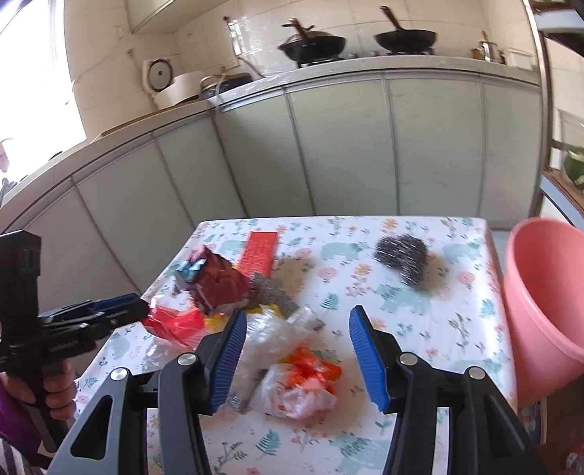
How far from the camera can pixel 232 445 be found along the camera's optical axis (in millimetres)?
149

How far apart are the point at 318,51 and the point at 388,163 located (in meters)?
0.617

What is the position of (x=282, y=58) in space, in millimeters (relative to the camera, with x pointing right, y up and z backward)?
(-68, 1119, -1233)

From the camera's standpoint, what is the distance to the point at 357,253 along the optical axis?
1.052 ft

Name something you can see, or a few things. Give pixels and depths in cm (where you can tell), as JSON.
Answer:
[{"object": "steel wool ball", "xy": [404, 258], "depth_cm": 24.4}, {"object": "pink basin", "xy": [554, 297]}, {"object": "red wrapper", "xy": [174, 325], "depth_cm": 21.7}]

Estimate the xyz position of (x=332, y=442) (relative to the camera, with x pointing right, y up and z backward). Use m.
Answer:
(0.031, -0.160, -0.140)

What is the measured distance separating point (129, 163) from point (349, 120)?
0.814m

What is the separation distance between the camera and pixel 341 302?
261 mm

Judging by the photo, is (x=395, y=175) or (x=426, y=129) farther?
(x=395, y=175)

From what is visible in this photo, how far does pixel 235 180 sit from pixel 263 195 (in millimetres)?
168

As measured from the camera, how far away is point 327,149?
96.8cm

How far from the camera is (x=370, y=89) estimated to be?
0.766 m

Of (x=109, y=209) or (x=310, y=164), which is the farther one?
(x=310, y=164)

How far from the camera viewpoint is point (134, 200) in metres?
0.679

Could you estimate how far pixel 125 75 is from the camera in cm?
97.9

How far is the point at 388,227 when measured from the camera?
0.339 m

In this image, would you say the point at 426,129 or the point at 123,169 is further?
the point at 426,129

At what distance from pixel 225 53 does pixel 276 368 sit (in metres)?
1.804
